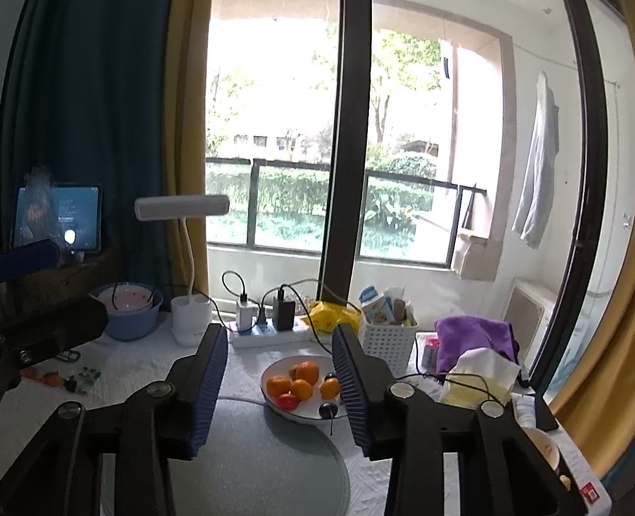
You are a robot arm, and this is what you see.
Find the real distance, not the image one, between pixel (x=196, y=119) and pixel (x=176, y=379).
54.8cm
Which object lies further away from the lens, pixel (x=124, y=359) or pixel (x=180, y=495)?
pixel (x=124, y=359)
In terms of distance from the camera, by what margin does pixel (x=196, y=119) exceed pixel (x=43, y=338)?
43.7cm
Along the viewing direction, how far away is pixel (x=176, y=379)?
8.1cm
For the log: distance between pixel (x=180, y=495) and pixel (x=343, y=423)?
25.9cm
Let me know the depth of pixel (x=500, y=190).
195.6cm
